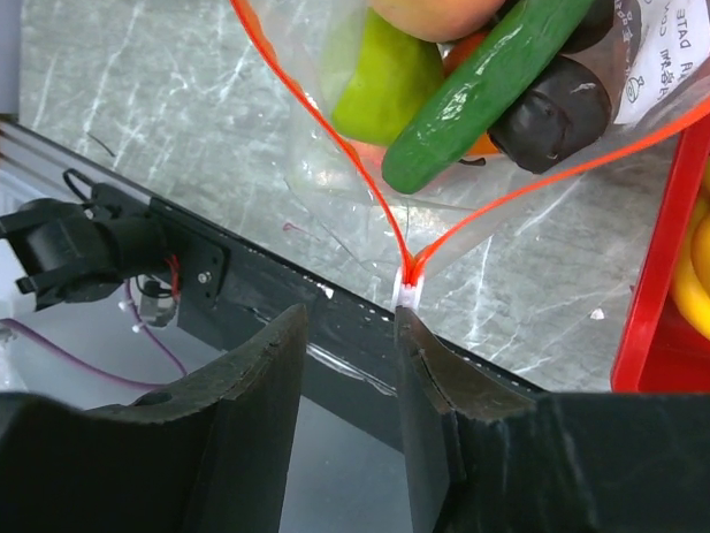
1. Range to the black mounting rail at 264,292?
Around 44.9 cm.
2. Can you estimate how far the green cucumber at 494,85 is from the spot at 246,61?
Around 28.9 cm.
